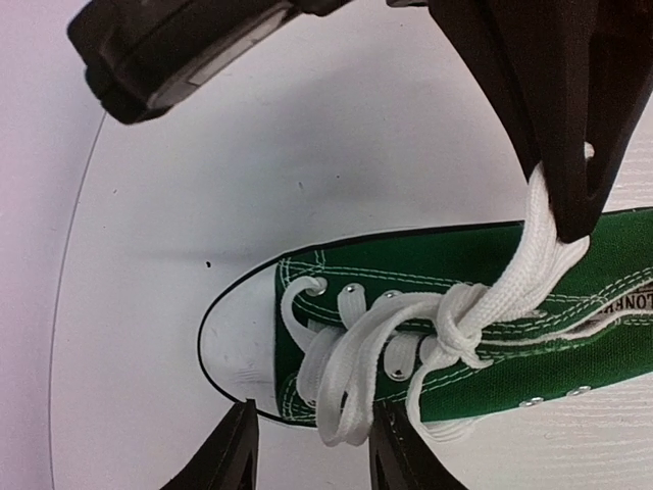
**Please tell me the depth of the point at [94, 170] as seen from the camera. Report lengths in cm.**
It's about 35.7 cm away.

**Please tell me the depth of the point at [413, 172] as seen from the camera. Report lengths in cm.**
It's about 17.7 cm away.

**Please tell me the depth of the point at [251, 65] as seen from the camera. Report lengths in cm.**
It's about 26.3 cm away.

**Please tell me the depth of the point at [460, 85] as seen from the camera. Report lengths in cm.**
It's about 17.6 cm away.

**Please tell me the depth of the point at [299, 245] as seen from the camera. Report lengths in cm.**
It's about 19.8 cm away.

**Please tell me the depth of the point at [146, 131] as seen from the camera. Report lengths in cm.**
It's about 31.5 cm away.

